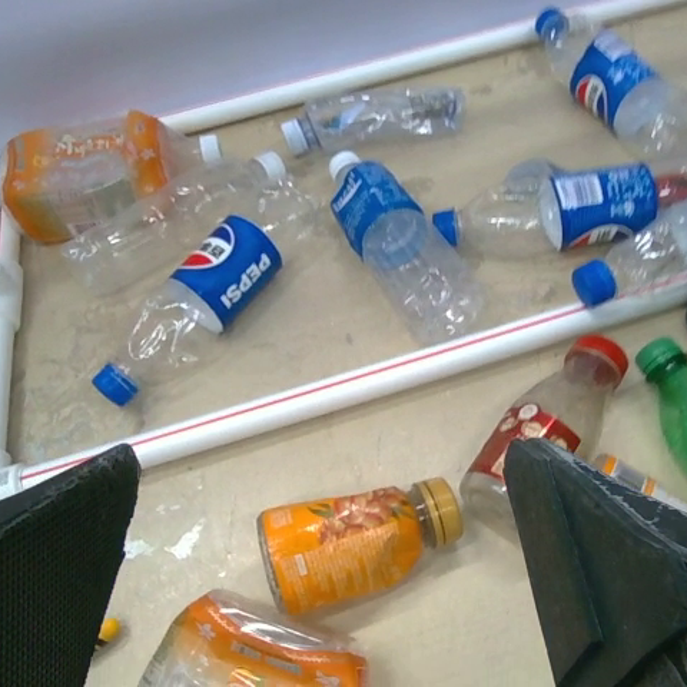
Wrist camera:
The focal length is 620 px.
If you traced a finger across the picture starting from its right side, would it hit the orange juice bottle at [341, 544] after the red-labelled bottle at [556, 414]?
yes
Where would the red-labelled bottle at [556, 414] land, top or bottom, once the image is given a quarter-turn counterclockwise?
top
